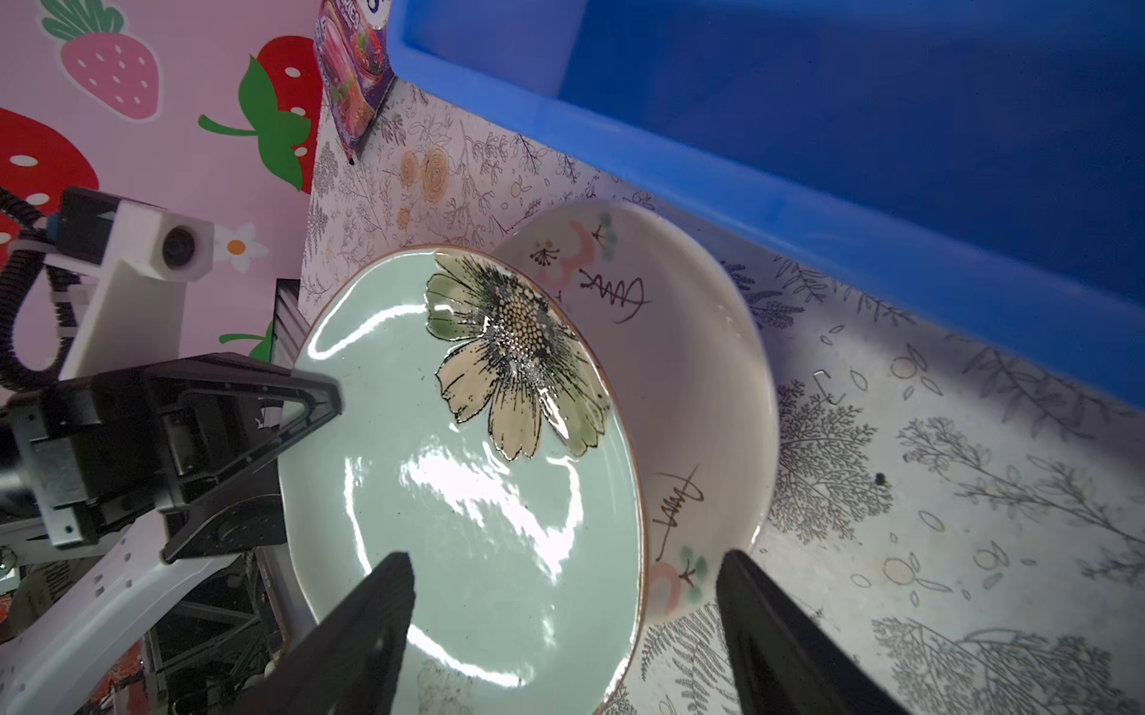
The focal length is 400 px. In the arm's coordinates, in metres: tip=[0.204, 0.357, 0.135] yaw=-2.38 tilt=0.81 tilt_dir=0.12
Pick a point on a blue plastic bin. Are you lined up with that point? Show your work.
Blue plastic bin: at (916, 142)
Going straight down, the gripper lands at: (714, 467)
Gap right in the picture ≈ 0.066 m
Gap up in the picture ≈ 0.115 m
Picture right, in the arm's axes = (cos(yaw), sin(yaw)) = (cos(-2.38), sin(-2.38)) = (-0.724, -0.690)
Picture up, in the arm's axes = (-sin(yaw), cos(yaw)) = (0.690, -0.724)
Move = gap right × picture right + gap up × picture up = 0.066 × (-0.724, -0.690) + 0.115 × (0.690, -0.724) = (0.032, -0.129) m
Goal = tip + move = (0.204, 0.357) + (0.032, -0.129) = (0.236, 0.228) m
Distance to move = √(0.032² + (-0.129)²) = 0.133 m
Lined up (within 0.02 m)? 0.133 ≥ 0.02, so no
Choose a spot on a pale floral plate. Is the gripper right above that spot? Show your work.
Pale floral plate: at (471, 465)
Going straight down, the gripper lands at: (714, 467)
Gap right in the picture ≈ -0.088 m
Gap up in the picture ≈ -0.001 m
Picture right, in the arm's axes = (cos(yaw), sin(yaw)) = (cos(-2.38), sin(-2.38)) = (-0.724, -0.690)
Picture up, in the arm's axes = (-sin(yaw), cos(yaw)) = (0.690, -0.724)
Move = gap right × picture right + gap up × picture up = -0.088 × (-0.724, -0.690) + (-0.001) × (0.690, -0.724) = (0.063, 0.061) m
Goal = tip + move = (0.204, 0.357) + (0.063, 0.061) = (0.267, 0.418) m
Distance to move = √(0.063² + 0.061²) = 0.088 m
Lined up (within 0.02 m)? 0.088 ≥ 0.02, so no
